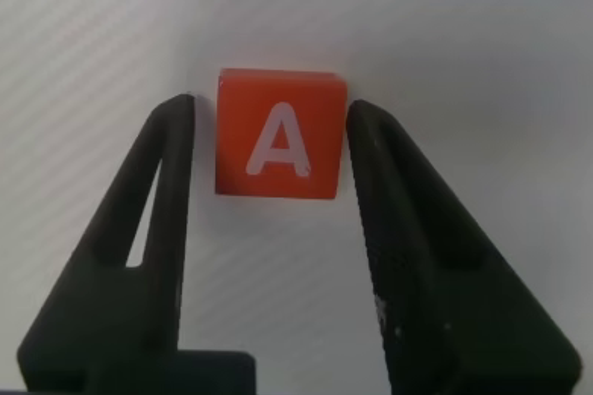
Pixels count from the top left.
Operator: Edge to edge, how wide is the block at (281, 107) (m)?
Robot: 0.028 m.
Operator: Can you tell how far the block at (281, 107) is from the camera (m)?
Robot: 0.111 m.
